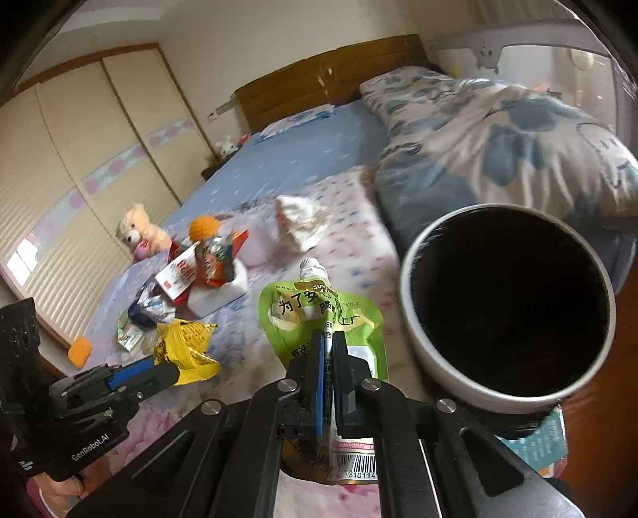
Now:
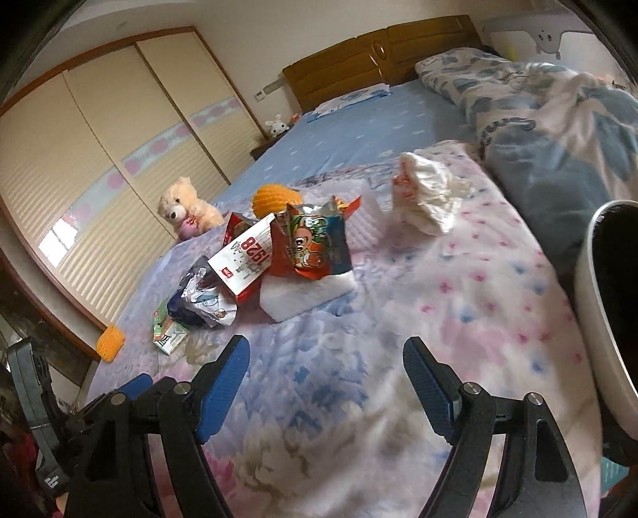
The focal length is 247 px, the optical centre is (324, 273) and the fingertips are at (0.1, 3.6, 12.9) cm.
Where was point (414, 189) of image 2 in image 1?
[286, 221]
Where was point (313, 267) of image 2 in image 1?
[217, 279]
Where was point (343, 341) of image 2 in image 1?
[236, 326]
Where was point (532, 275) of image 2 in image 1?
[365, 276]
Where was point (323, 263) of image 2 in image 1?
[223, 276]
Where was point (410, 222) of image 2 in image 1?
[286, 245]
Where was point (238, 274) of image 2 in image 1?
[174, 285]
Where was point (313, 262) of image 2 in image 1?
[217, 275]
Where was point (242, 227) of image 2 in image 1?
[179, 251]
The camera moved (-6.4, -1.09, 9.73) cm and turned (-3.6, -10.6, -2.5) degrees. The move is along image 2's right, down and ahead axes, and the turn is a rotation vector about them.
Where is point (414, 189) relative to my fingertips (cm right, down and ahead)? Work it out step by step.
Match in image 1: (286, 221)
Lens distortion: too large to triangulate
Depth by eye ≈ 18.5 cm
Right of the camera ≈ 7.4 cm
Down from the camera ≈ -7.0 cm
From the fingertips = (right, down, depth) − fingertips = (7.4, -7.0, 18.5) − (0.1, 3.6, 12.9) = (7.3, -10.6, 5.6) cm
Is that point where the fingertips would close? no
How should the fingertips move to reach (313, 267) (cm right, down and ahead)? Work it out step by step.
Match in image 1: (217, 279)
Lens distortion: too large to triangulate
Depth by eye ≈ 18.8 cm
Right of the camera = (x − centre x) × depth / focal length = (313 − 324) × 18.8 / 247 = -0.8 cm
Down from the camera = (y − centre y) × depth / focal length = (267 − 273) × 18.8 / 247 = -0.5 cm
From the fingertips = (right, down, depth) − fingertips = (-0.8, -0.5, 18.8) − (0.1, 3.6, 12.9) = (-0.9, -4.1, 5.9) cm
Is that point where the fingertips would close? no
